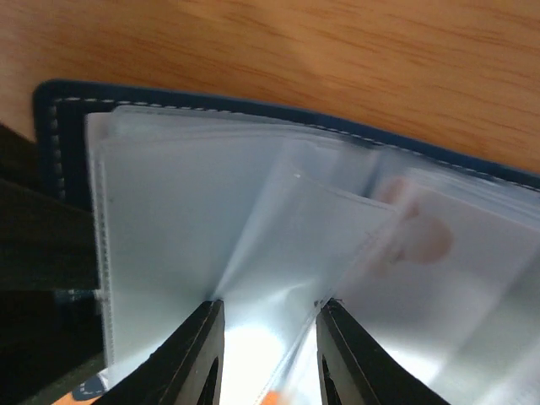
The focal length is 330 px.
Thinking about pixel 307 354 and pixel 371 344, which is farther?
pixel 307 354

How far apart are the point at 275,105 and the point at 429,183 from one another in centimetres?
4.2

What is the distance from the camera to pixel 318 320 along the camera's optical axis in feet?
0.309

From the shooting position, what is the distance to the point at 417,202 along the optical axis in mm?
81

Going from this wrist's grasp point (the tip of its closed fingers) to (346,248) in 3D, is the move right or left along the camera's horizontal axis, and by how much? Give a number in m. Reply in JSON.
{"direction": "right", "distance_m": 0.020}

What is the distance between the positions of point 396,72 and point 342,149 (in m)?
0.021

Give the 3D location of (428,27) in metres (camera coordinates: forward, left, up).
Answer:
(0.069, -0.034, 0.036)

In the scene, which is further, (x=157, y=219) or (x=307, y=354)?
(x=307, y=354)

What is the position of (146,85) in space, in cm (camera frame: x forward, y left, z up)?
(8.8, 3.2, 3.1)

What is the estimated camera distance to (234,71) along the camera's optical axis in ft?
0.267

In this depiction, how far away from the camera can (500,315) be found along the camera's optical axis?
0.086 meters

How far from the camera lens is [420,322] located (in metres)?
0.091

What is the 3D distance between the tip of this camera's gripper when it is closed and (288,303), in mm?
8

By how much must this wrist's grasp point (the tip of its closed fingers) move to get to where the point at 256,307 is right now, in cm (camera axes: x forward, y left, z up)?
(0.7, 0.4, 0.1)

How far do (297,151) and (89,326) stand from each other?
6.7cm

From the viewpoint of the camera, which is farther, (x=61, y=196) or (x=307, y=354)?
(x=307, y=354)

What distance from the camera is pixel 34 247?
0.054 meters

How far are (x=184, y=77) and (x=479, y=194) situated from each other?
0.255ft

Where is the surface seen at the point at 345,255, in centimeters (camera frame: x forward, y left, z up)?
(9.0, -2.1, -1.5)

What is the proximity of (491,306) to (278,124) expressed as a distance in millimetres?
73

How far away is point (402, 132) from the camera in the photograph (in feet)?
0.258

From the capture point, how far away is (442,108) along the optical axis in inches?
2.94

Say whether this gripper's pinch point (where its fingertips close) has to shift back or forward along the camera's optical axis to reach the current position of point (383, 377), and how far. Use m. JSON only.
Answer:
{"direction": "back", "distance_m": 0.041}

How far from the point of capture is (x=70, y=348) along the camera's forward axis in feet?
0.249

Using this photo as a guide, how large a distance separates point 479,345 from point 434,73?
7.3 centimetres
